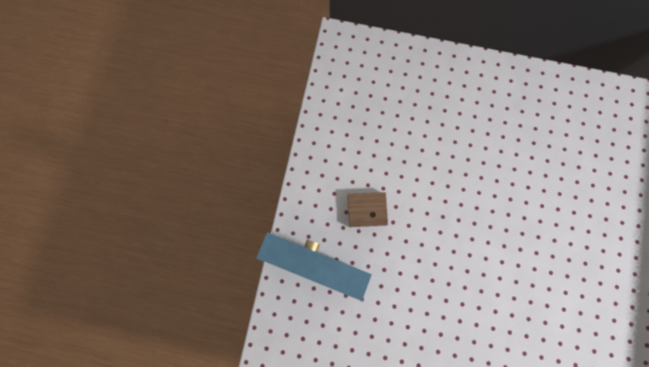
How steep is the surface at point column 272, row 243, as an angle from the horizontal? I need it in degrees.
0
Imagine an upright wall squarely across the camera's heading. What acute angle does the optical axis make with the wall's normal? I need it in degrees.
79
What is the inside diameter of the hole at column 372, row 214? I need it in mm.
12
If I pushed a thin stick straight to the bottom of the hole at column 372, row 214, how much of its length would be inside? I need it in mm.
10
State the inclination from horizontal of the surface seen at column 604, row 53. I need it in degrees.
90
